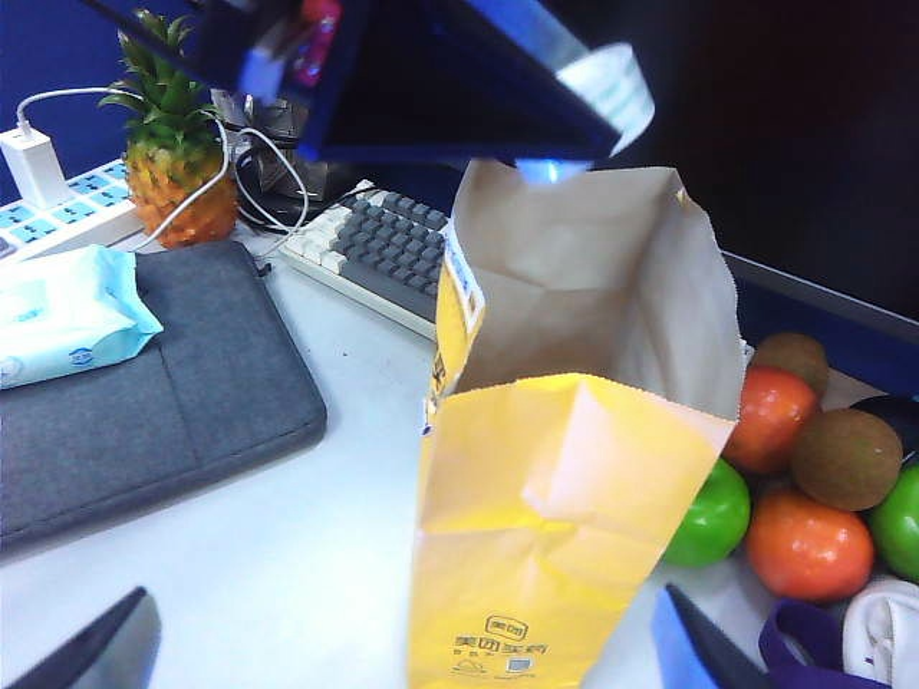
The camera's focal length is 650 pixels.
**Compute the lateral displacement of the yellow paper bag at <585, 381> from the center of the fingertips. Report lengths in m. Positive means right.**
0.043

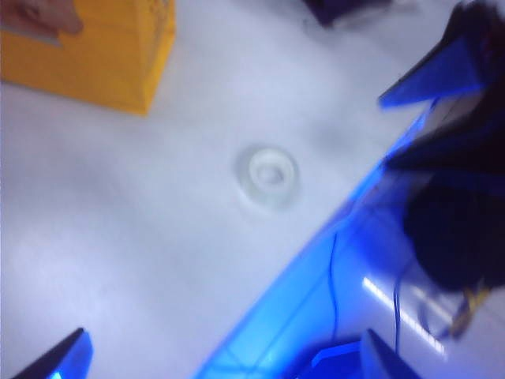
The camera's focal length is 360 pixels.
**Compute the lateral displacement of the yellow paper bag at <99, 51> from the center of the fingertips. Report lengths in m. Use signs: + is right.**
-0.102

